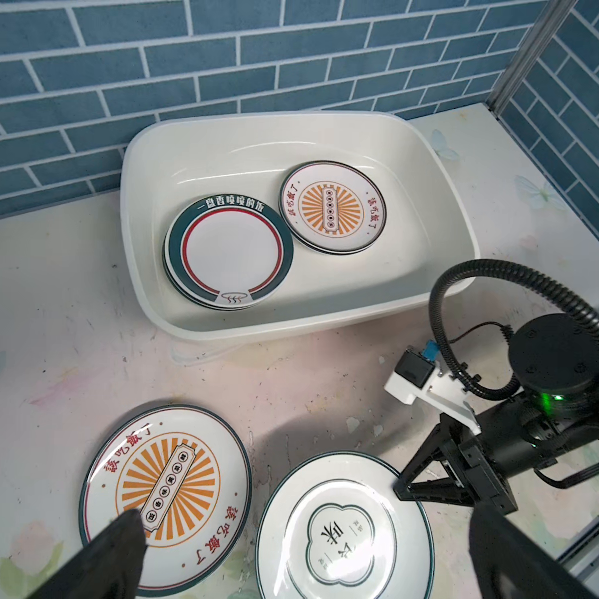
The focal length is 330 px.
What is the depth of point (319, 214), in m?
0.547
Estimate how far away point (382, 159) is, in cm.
60.1
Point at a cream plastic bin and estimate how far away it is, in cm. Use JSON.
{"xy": [137, 233], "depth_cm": 42.9}
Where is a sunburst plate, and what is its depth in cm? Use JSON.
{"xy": [332, 207], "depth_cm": 55.5}
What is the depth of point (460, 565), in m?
0.405
